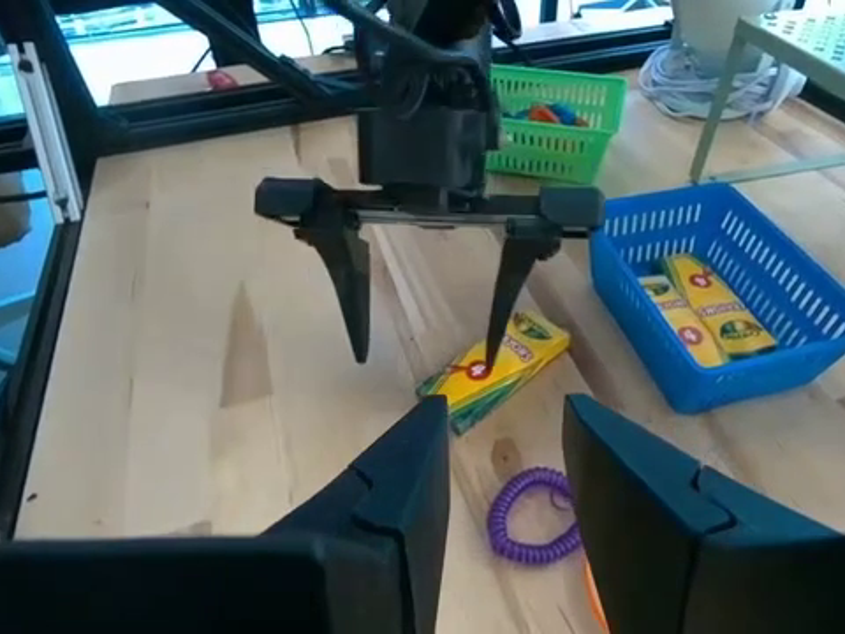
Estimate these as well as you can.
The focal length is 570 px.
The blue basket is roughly one hundred nineteen millimetres across.
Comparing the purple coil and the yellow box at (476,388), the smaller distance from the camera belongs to the purple coil.
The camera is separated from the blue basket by four hundred eight millimetres.
